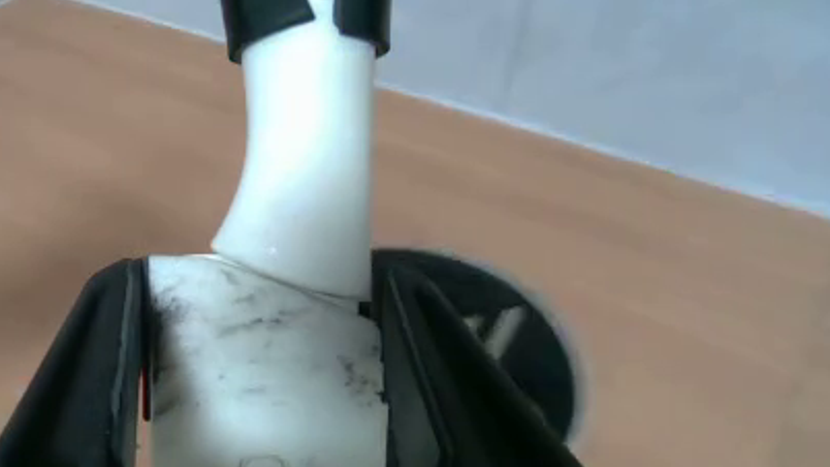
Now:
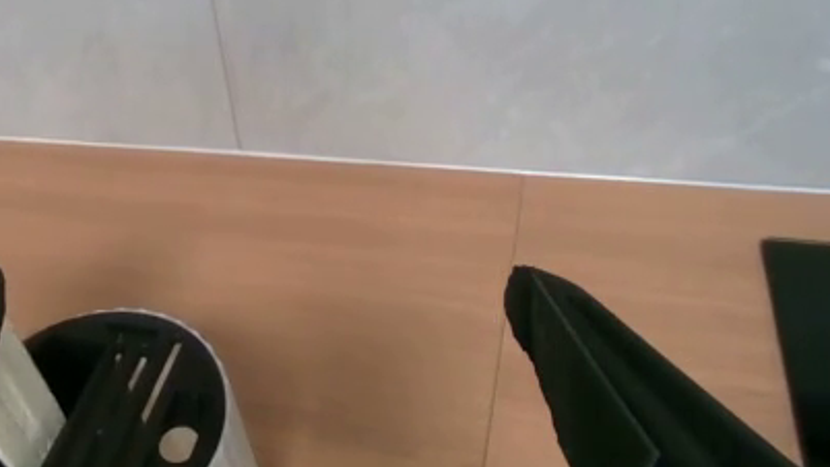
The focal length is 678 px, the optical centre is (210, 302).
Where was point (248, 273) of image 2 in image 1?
[490, 249]
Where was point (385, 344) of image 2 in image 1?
[644, 367]
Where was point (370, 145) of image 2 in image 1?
[665, 144]
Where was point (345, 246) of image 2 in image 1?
[607, 248]
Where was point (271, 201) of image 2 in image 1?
[525, 178]
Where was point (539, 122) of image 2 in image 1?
out of view
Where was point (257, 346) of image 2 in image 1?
hidden
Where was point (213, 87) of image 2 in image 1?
[501, 38]
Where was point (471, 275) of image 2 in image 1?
[760, 319]
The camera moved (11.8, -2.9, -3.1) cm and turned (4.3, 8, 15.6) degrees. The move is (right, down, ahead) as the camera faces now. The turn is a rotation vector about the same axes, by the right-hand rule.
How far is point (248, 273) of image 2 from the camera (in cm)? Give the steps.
In image 1: (490, 249)
Lens distortion: small
With the camera's turn undone = (490, 249) rotated by (-4.3, -8, -15.6) degrees = (368, 243)
Parallax in x = 368 − 248 = 120 px
Pixels from centre = 368 − 210 = 158 px
Depth = (focal length × move right − pixels from centre × move ahead) ÷ parallax = (678 × 11.8 − 158 × (-3.1)) ÷ 120 = (8000.4 − (-489.8)) ÷ 120 = 8490.2 ÷ 120 = 70.8 cm
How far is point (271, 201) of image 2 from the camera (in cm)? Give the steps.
In image 1: (525, 178)
Lens distortion: small
With the camera's turn undone = (525, 178) rotated by (-4.3, -8, -15.6) degrees = (379, 172)
Parallax in x = 379 − 271 = 108 px
Pixels from centre = 379 − 210 = 169 px
Depth = (focal length × move right − pixels from centre × move ahead) ÷ parallax = (678 × 11.8 − 169 × (-3.1)) ÷ 108 = (8000.4 − (-523.9)) ÷ 108 = 8524.3 ÷ 108 = 78.9 cm
